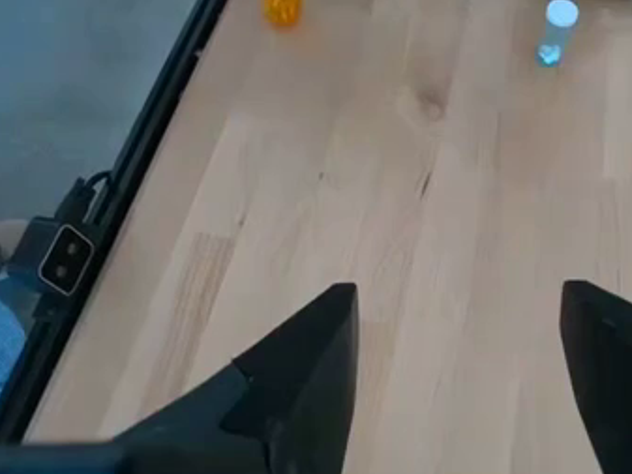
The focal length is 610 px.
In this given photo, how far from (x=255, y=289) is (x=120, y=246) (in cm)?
11.8

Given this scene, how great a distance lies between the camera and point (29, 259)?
1.493ft

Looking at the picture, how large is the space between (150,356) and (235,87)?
249mm

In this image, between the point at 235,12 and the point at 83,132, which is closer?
the point at 235,12

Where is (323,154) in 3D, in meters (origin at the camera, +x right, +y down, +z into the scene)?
(0.008, -0.071, 0.527)

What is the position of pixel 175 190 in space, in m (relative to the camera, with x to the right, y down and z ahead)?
(-0.114, -0.040, 0.531)

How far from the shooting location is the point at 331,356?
0.08 meters

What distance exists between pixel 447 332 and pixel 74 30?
5.247 feet

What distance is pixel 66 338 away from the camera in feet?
1.62

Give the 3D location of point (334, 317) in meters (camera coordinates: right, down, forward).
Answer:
(0.003, 0.011, 0.088)

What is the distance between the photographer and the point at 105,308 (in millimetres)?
495

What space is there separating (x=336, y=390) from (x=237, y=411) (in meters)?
0.02

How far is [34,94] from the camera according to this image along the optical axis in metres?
1.64

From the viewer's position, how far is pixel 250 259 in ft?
1.62

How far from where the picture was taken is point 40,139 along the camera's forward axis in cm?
157.9

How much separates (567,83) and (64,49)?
1506mm

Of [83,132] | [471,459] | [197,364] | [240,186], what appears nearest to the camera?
[471,459]

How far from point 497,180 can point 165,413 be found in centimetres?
46.7

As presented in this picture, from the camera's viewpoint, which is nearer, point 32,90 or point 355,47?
point 355,47

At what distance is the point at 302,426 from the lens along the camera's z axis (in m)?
0.07

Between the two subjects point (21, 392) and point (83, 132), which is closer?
point (21, 392)

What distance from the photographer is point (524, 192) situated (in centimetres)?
48.8

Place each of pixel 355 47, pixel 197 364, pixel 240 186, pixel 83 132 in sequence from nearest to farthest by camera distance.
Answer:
1. pixel 197 364
2. pixel 240 186
3. pixel 355 47
4. pixel 83 132
